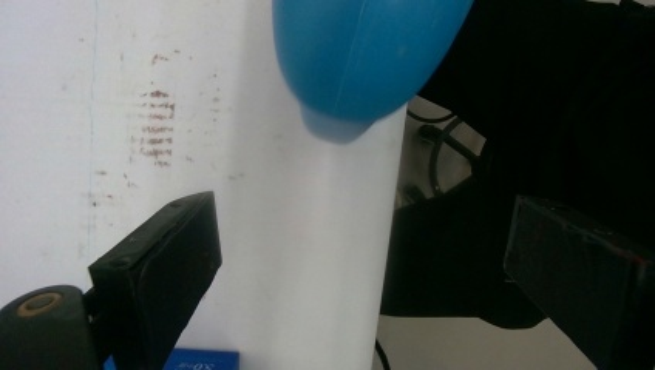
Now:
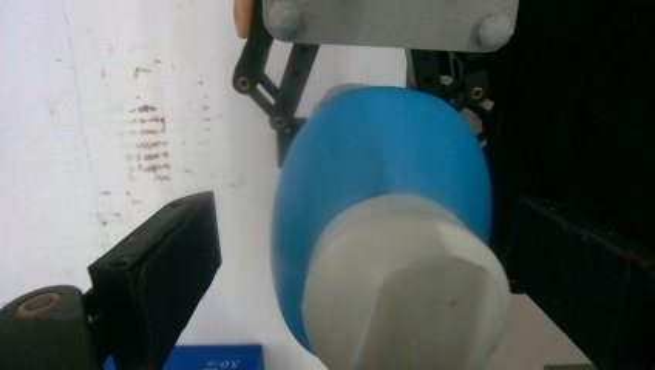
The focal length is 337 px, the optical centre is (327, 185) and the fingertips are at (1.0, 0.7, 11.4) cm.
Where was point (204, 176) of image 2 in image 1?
[205, 166]
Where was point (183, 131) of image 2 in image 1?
[190, 120]
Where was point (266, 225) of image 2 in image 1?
[262, 223]
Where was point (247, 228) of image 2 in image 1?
[241, 223]
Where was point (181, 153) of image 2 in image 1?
[185, 141]
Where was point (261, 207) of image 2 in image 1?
[258, 202]
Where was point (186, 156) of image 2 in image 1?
[189, 144]
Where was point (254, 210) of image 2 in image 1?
[250, 205]
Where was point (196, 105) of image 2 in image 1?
[208, 96]
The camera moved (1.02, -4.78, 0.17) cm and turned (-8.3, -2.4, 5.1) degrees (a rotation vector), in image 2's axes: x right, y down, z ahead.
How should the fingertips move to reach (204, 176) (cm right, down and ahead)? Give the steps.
Match in image 1: (205, 166)
Lens distortion: small
With the camera's turn undone = (205, 166) rotated by (8.3, 2.4, -5.1) degrees = (216, 127)
Disparity in y = 127 - 176 = -49 px
Pixels from centre = 127 - 185 = -58 px
Depth = (focal length * move down - pixels from centre * move ahead) / disparity = (337 * (-4.78) - (-58) * 0.17) / (-49) = (-1610.86 - (-9.86)) / (-49) = -1601 / (-49) = 32.7 cm
Right of the camera = (x - centre x) * depth / focal length = (204 - 327) * 32.7 / 337 = -11.9 cm
Down from the camera = (y - centre y) * depth / focal length = (176 - 185) * 32.7 / 337 = -0.9 cm
Offset = (right, down, depth) - fingertips = (-11.9, -0.9, 32.7) - (1.0, 0.7, 11.4) = (-12.9, -1.6, 21.3) cm
Would closing now pinch that exact spot? no
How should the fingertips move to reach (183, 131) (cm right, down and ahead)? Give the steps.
Match in image 1: (190, 120)
Lens distortion: small
With the camera's turn undone = (190, 120) rotated by (8.3, 2.4, -5.1) degrees = (194, 81)
Disparity in y = 81 - 131 = -50 px
Pixels from centre = 81 - 185 = -104 px
Depth = (focal length * move down - pixels from centre * move ahead) / disparity = (337 * (-4.78) - (-104) * 0.17) / (-50) = (-1610.86 - (-17.68)) / (-50) = -1593.18 / (-50) = 31.9 cm
Right of the camera = (x - centre x) * depth / focal length = (183 - 327) * 31.9 / 337 = -13.6 cm
Down from the camera = (y - centre y) * depth / focal length = (131 - 185) * 31.9 / 337 = -5.1 cm
Offset = (right, down, depth) - fingertips = (-13.6, -5.1, 31.9) - (1.0, 0.7, 11.4) = (-14.6, -5.8, 20.5) cm
Would closing now pinch that exact spot? no
